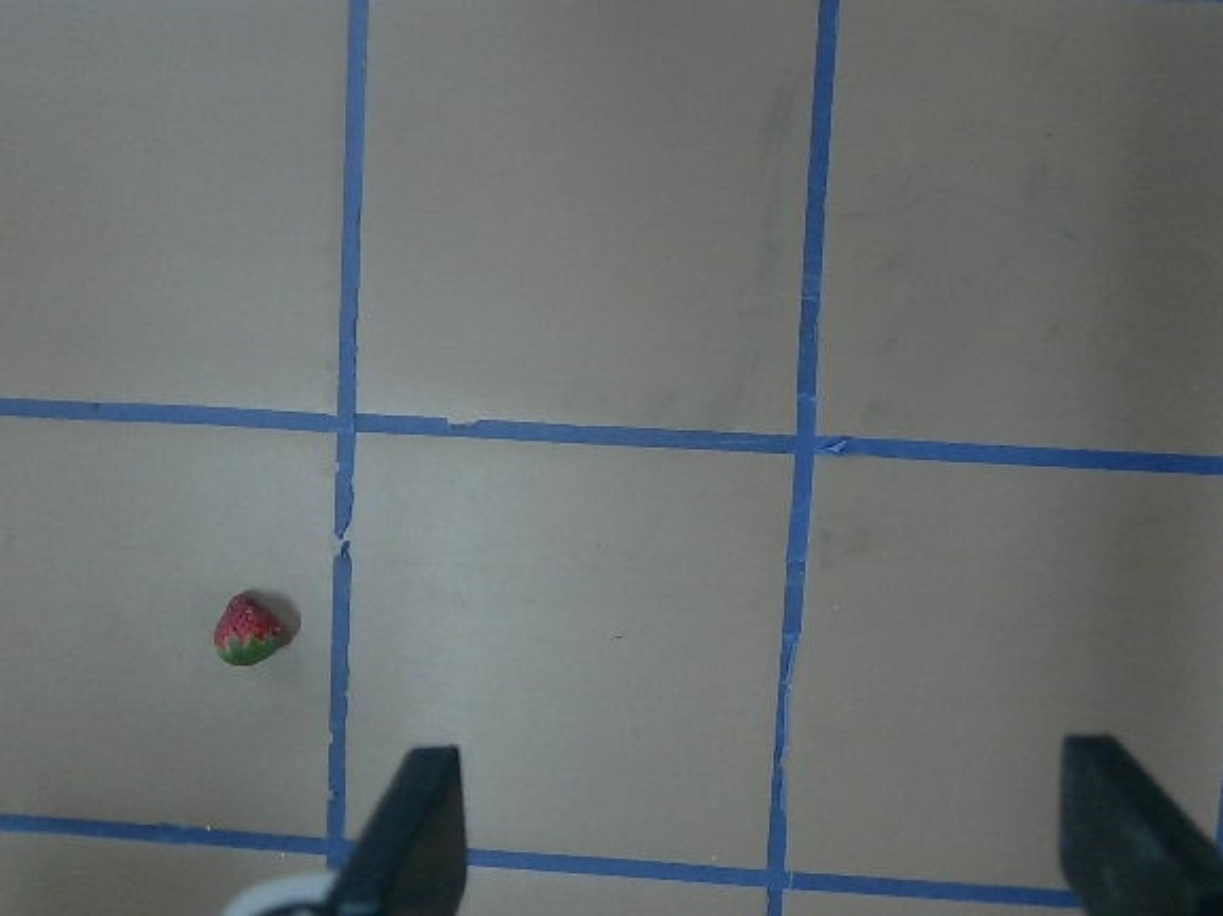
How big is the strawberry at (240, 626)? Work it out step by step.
Actual span ≈ 3.3 cm
Opposite edges: (226, 609), (266, 658)
Span in pixels = sqrt((266 - 226)^2 + (658 - 609)^2) = 63 px
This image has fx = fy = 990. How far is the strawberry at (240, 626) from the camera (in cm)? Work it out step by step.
Depth = focal length * actual span / span in pixels = 990 * 3.3 / 63 = 51.9 cm
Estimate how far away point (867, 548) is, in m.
0.521
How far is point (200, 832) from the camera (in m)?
0.549
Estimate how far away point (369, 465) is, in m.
0.529
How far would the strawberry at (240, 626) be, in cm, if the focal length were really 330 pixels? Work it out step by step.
Depth = focal length * actual span / span in pixels = 330 * 3.3 / 63 = 17.3 cm
